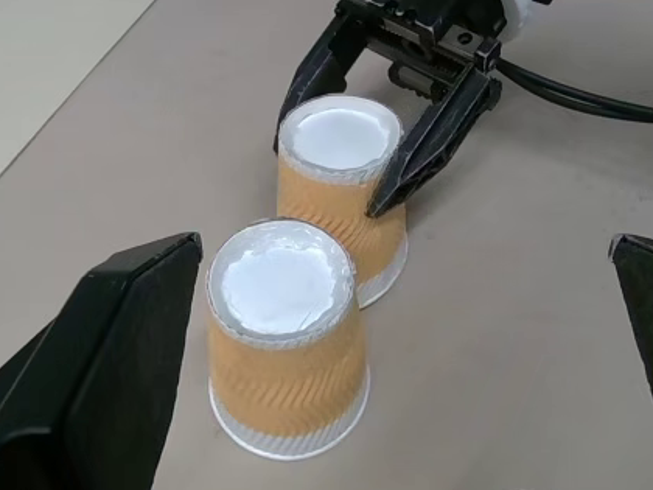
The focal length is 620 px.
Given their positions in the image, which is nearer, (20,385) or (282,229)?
(20,385)

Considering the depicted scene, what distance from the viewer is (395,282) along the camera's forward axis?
316mm

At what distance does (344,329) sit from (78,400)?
0.17 m

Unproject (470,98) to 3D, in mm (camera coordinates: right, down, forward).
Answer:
(65, -66, 269)

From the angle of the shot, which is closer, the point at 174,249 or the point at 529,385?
the point at 174,249

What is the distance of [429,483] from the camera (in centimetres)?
25.7

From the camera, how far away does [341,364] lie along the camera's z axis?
237 mm

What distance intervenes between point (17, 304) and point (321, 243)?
0.573 ft

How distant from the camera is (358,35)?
308 mm

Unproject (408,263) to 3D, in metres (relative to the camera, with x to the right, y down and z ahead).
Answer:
(0.044, 0.010, 0.324)

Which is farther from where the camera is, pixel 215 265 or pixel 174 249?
pixel 215 265

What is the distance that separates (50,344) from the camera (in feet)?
0.22

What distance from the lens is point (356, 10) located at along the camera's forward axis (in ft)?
0.96

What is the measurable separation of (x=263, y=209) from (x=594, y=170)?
0.20 m

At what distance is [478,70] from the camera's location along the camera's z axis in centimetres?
27.1

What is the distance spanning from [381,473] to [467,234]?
0.14 metres

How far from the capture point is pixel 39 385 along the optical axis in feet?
0.21

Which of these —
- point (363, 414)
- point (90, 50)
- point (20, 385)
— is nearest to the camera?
point (20, 385)

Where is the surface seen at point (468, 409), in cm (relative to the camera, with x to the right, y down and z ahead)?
(6.4, 7.4, 27.6)

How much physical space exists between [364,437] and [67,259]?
0.18 meters

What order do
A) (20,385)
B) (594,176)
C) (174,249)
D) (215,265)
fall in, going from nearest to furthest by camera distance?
(20,385), (174,249), (215,265), (594,176)

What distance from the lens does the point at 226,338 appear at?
0.22m

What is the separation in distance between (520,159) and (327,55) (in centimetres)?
14.5
